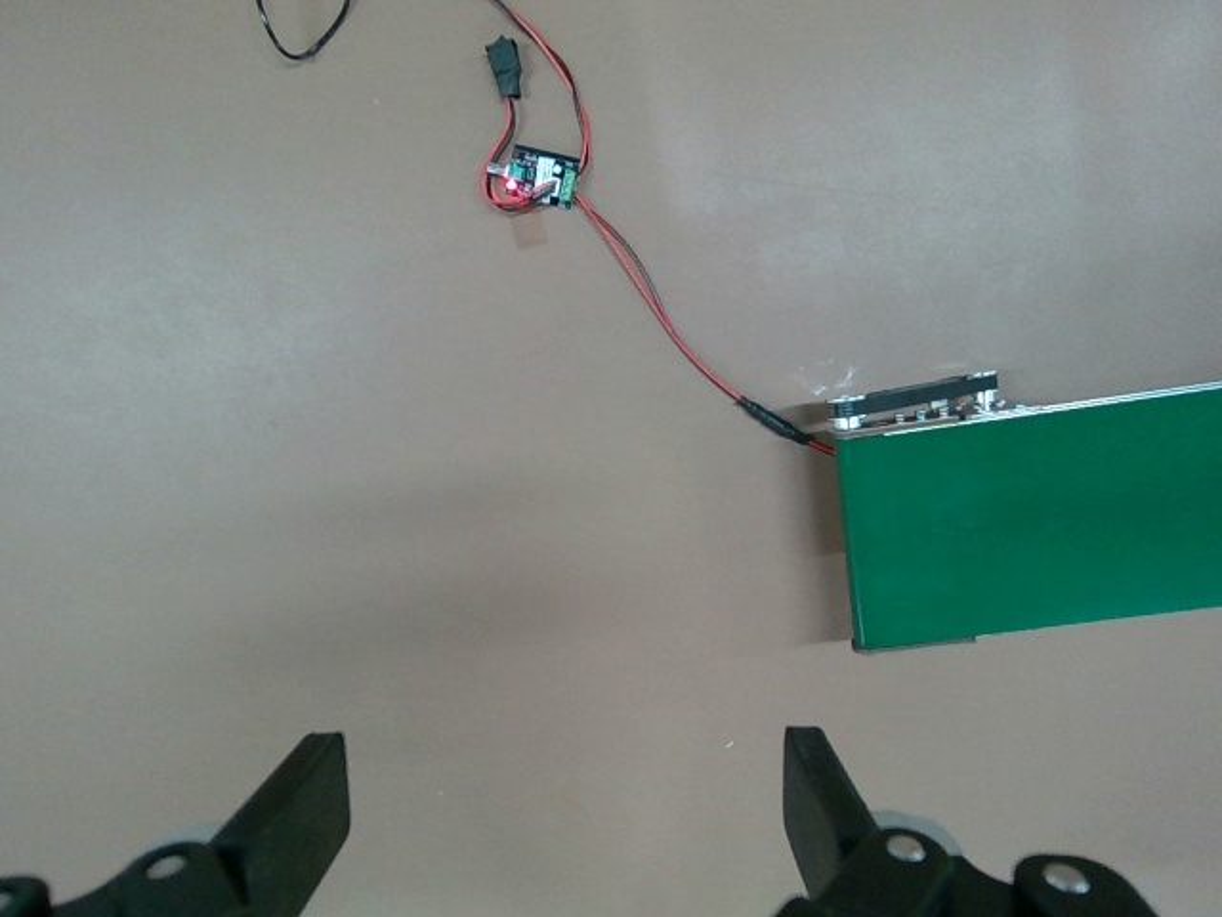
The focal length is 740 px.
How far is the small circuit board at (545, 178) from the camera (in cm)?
52.7
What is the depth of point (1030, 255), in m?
0.525
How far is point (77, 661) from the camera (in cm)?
62.9
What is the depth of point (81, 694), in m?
0.634
